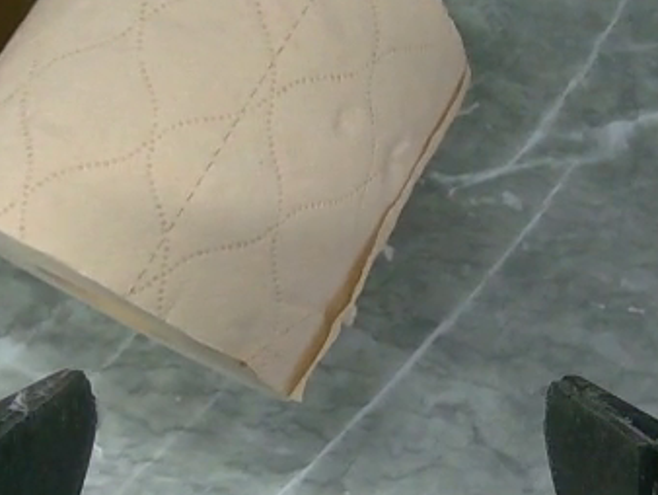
1. nearer the camera? the point at (657, 326) or the point at (30, 228)
1. the point at (657, 326)
2. the point at (30, 228)
2.
2. Looking at this photo, what's the depth of the point at (532, 289)?
1. 0.293 m
2. 0.134 m
3. 0.061 m
1.
3. Distance of the point at (74, 12) relative to the point at (30, 228)?
1. 0.051 m
2. 0.101 m
1.
